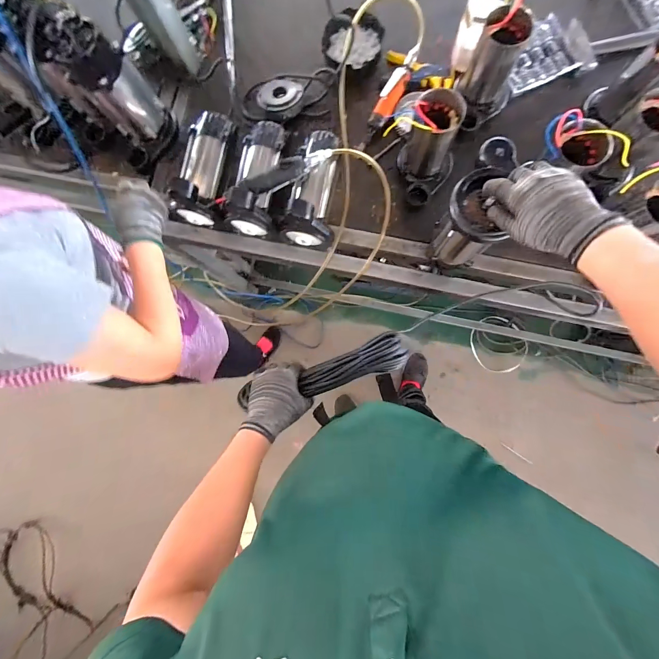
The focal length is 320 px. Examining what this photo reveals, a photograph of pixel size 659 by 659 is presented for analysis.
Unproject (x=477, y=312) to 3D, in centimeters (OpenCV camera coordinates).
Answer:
(67.8, -7.7, 148.6)

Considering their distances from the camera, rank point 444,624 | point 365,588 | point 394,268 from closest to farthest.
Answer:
point 444,624 < point 365,588 < point 394,268

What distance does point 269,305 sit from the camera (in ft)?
5.041

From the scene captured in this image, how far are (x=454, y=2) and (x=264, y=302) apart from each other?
1193 millimetres

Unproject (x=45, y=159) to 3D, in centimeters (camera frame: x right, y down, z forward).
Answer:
(-66.7, -39.9, 76.1)

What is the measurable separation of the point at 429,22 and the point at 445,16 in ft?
0.137

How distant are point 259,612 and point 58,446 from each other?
1807 millimetres

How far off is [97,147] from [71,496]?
1599 millimetres

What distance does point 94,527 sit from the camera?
5.079 ft

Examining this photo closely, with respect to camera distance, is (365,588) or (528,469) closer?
(365,588)

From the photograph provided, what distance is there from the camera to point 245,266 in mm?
1403

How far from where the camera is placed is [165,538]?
0.427m

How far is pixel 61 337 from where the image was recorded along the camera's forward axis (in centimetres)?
42.8

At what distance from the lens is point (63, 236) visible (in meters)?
0.479

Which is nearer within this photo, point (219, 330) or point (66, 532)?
point (219, 330)

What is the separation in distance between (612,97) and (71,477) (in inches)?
92.83

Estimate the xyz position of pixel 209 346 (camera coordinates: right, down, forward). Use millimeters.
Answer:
(-347, 50, 941)

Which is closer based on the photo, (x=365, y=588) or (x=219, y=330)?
(x=365, y=588)

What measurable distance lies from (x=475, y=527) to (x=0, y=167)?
40.56 inches

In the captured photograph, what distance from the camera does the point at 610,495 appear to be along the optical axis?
127.4 centimetres

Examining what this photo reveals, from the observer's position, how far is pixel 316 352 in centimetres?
156.0

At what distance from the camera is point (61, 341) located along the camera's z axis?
0.430 m

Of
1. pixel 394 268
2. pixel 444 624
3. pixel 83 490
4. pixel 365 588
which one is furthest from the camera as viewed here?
pixel 83 490
